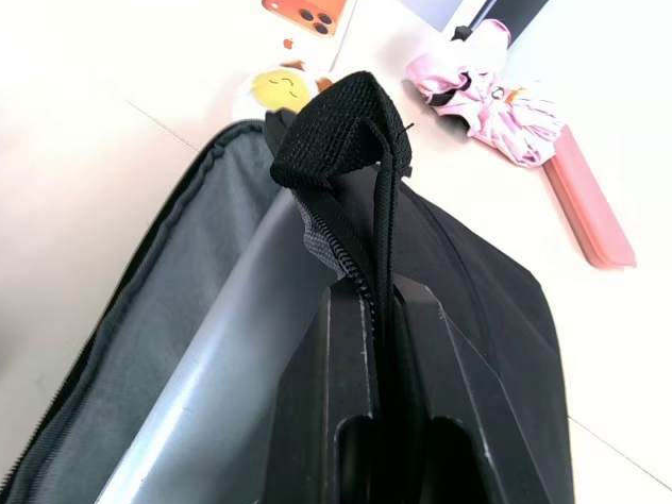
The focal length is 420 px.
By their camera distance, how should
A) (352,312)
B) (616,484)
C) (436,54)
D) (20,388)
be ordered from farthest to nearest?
(436,54) → (616,484) → (20,388) → (352,312)

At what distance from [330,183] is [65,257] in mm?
185

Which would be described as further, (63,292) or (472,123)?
(472,123)

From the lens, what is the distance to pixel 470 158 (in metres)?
0.43

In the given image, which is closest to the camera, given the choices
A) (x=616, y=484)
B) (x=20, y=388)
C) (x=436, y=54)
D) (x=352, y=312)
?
(x=352, y=312)

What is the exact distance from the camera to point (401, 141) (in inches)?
4.06

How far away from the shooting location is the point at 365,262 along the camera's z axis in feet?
0.28

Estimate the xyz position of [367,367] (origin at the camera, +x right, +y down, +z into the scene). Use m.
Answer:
(0.005, 0.017, 0.062)

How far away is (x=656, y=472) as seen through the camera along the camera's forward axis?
0.32 metres

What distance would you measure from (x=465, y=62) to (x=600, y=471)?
0.37 meters

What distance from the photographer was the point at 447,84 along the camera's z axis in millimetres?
421

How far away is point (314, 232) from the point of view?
0.10 m

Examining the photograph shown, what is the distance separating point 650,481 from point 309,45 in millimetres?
455

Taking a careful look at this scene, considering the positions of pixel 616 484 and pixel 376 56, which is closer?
pixel 616 484

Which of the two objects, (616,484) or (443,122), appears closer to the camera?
(616,484)

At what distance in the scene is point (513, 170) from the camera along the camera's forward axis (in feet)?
1.49

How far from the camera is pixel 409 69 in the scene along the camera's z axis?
431 mm

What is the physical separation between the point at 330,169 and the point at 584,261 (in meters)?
0.41

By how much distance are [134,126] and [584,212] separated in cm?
43.1

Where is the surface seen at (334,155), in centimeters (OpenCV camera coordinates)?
(-0.1, -2.3, 10.0)

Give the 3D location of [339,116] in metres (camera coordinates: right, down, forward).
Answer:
(0.001, -0.034, 0.103)

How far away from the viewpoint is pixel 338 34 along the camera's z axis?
399mm

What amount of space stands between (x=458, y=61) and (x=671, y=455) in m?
0.39
